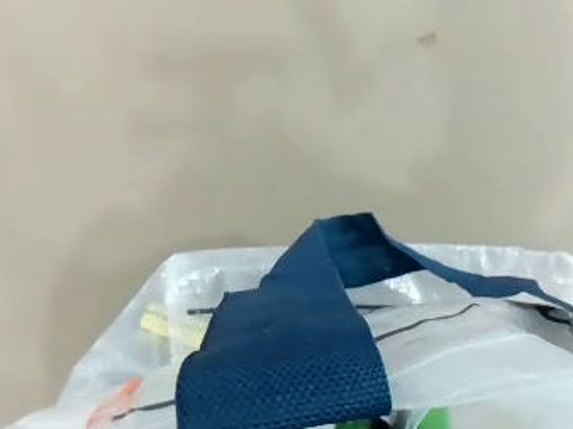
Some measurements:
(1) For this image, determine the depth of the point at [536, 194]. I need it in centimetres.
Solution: 37.2 cm
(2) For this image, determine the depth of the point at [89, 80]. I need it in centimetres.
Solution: 33.8 cm
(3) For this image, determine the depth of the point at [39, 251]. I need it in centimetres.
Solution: 33.6 cm
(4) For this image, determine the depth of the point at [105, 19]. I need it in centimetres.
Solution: 33.8 cm
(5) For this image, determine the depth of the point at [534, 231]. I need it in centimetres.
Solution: 37.2 cm
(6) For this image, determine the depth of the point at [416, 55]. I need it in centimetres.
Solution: 36.0 cm
